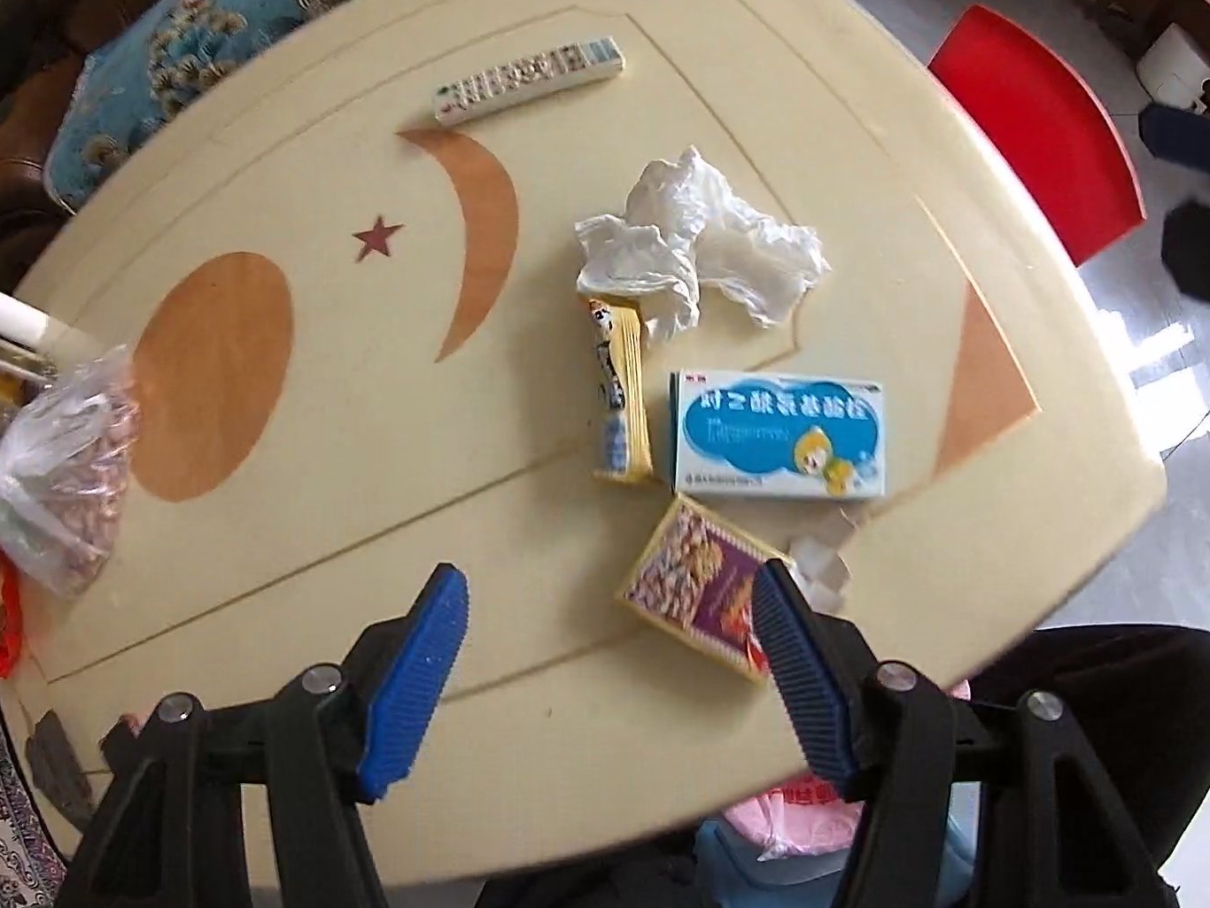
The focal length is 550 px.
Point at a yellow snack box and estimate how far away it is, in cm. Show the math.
Pixel: (699, 590)
Endpoints: (687, 644), (749, 537)
Size in the image = sqrt((749 - 687)**2 + (644 - 537)**2) = 124 px
Physical size ~ 5.9 cm
Depth = focal length * physical size / size in the image = 550 * 5.9 / 124 = 26.2 cm
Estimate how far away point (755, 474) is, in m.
0.256
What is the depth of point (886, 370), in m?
0.282
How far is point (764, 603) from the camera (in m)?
0.109
